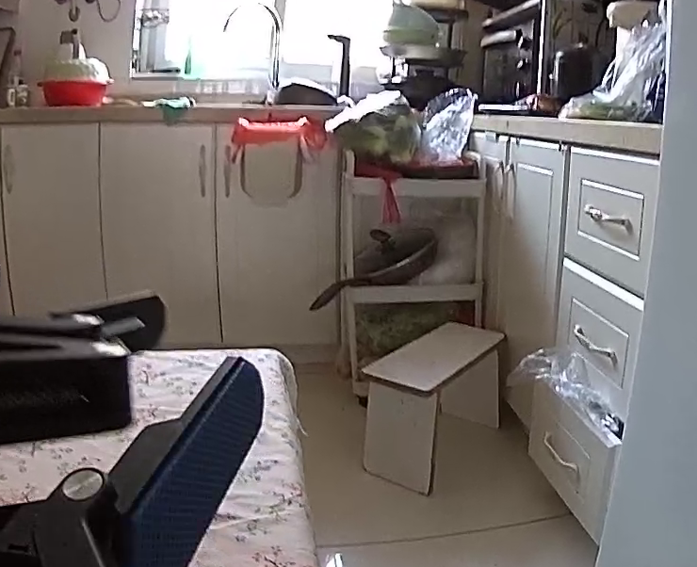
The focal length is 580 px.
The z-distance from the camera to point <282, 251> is 5.6 ft.
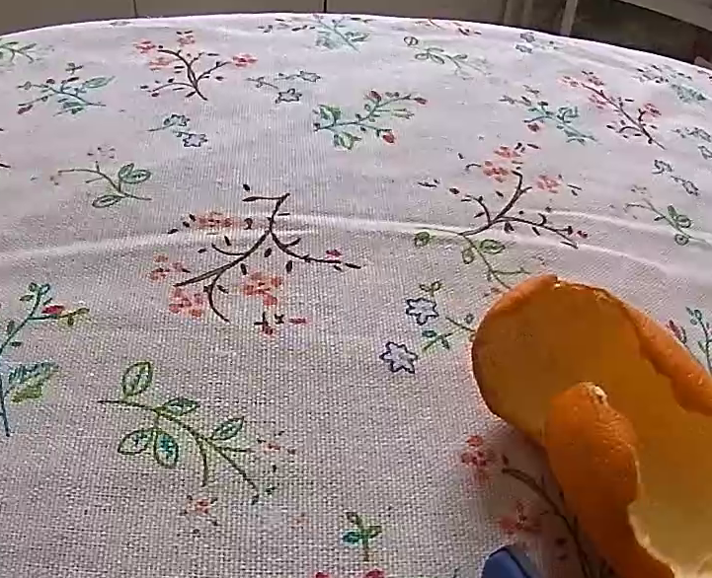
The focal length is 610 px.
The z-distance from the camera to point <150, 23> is 0.9 ft.
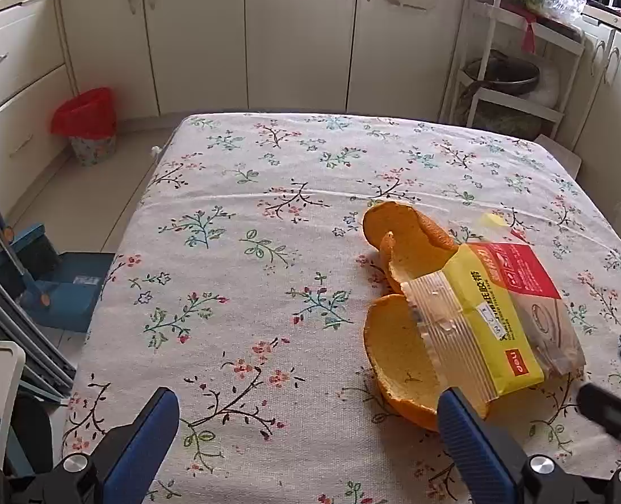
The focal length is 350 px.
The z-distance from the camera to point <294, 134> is 1.2 ft.
